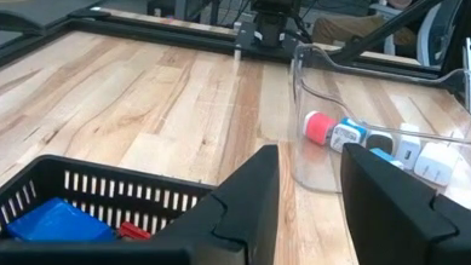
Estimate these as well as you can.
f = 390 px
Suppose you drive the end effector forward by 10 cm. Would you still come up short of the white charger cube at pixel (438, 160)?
yep
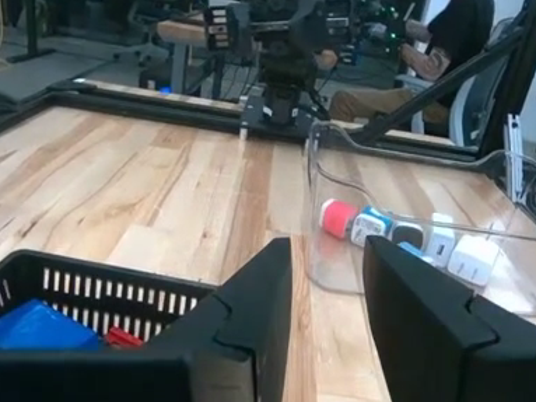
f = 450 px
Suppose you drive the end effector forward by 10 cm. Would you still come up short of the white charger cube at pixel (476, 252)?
yep
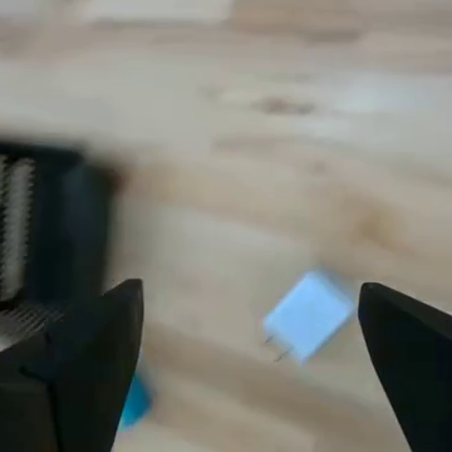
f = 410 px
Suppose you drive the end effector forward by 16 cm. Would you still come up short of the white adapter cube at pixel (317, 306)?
nope
